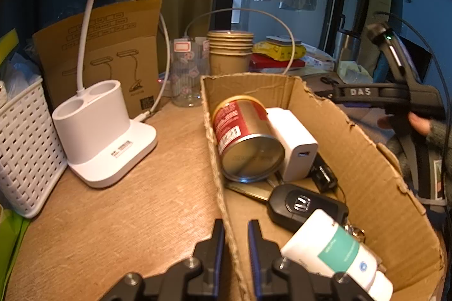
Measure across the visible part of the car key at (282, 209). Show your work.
True size ≈ 3.4 cm
Endpoints: (277, 224), (292, 184)
Apparent size = √((292 − 277)² + (224 − 184)²) = 43 px
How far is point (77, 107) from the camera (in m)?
0.150
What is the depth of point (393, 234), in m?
0.106
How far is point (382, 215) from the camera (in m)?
0.117
